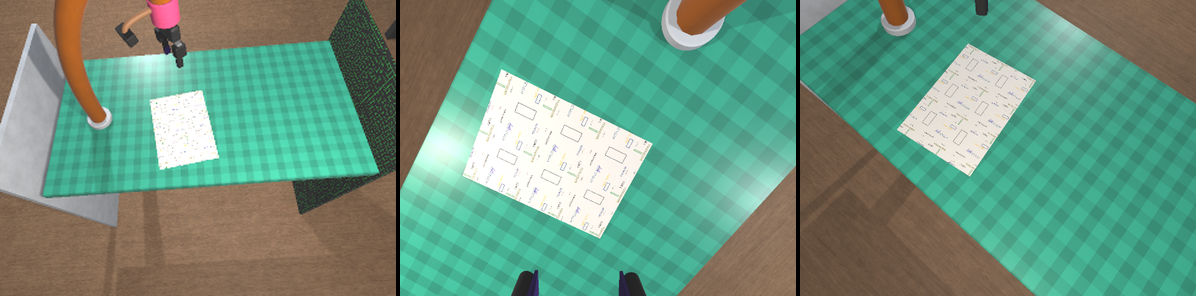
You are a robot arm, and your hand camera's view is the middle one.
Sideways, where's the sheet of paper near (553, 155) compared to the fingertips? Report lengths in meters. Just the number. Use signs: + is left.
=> +0.047
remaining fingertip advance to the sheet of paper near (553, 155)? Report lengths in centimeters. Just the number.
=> 27.5
